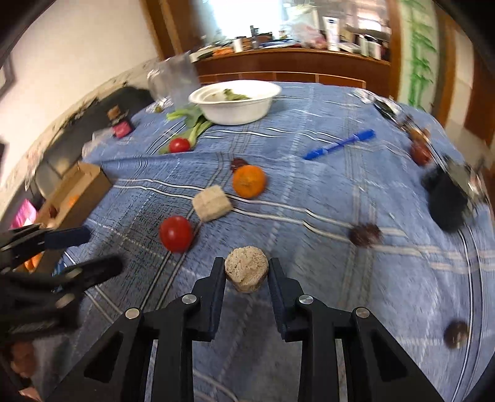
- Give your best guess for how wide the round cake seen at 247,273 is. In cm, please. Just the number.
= 2.7
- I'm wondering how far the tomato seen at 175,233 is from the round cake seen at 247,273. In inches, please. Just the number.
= 2.9
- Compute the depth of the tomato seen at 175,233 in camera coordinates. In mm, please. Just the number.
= 150
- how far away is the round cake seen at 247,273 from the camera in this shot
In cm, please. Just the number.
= 10.9
